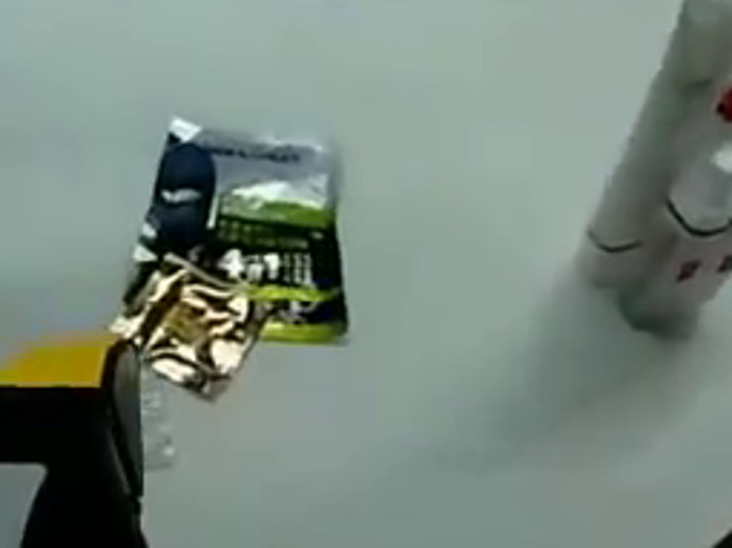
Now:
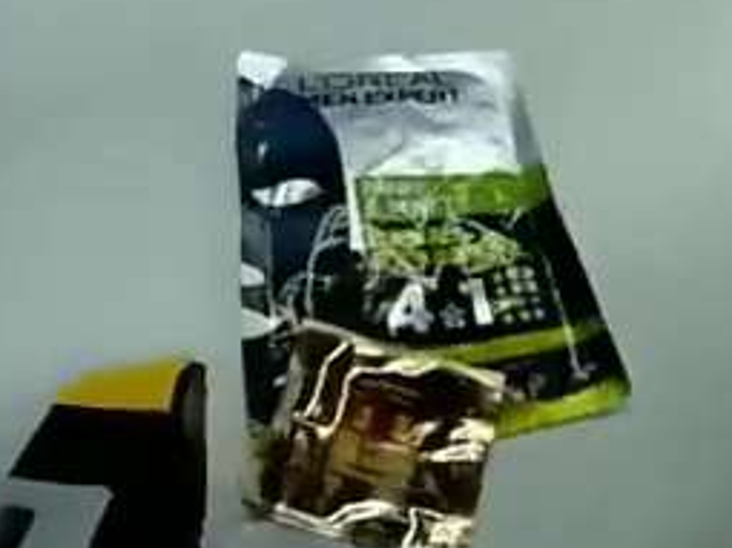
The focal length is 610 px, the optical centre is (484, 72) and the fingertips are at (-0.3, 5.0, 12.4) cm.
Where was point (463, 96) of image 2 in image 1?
[302, 160]
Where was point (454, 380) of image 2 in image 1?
[243, 301]
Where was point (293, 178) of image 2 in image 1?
[186, 188]
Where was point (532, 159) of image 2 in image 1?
[330, 202]
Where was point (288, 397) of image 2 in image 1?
[145, 289]
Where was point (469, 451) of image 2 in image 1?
[239, 339]
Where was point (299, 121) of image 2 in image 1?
[198, 160]
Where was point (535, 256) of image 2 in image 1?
[314, 251]
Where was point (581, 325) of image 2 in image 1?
[327, 292]
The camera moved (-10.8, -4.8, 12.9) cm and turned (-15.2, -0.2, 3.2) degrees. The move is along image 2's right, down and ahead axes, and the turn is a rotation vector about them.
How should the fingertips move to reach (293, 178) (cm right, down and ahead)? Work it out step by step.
In image 1: (186, 188)
Lens distortion: too large to triangulate
Depth by eye ~ 20.9 cm
Right of the camera ~ -6.9 cm
Down from the camera ~ 3.8 cm
Offset = (right, down, depth) - fingertips = (-6.9, 3.8, 20.9) - (-0.3, 5.0, 12.4) = (-6.6, -1.2, 8.5) cm
Between the fingers? no
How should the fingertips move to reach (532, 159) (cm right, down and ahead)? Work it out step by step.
In image 1: (330, 202)
Lens distortion: small
With the camera's turn undone = (330, 202) rotated by (15.2, 0.2, -3.2) degrees = (339, 46)
Parallax in x = 339 - 532 = -193 px
Pixels from centre = 339 - 484 = -145 px
Depth = (focal length * move right - pixels from centre * move ahead) / parallax = (610 * (-10.8) - (-145) * 12.9) / (-193) = (-6588 - (-1870.5)) / (-193) = -4717.5 / (-193) = 24.4 cm
Right of the camera = (x - centre x) * depth / focal length = (532 - 484) * 24.4 / 610 = 1.9 cm
Down from the camera = (y - centre y) * depth / focal length = (159 - 72) * 24.4 / 610 = 3.5 cm
Offset = (right, down, depth) - fingertips = (1.9, 3.5, 24.4) - (-0.3, 5.0, 12.4) = (2.2, -1.5, 12.0) cm
Between the fingers? no
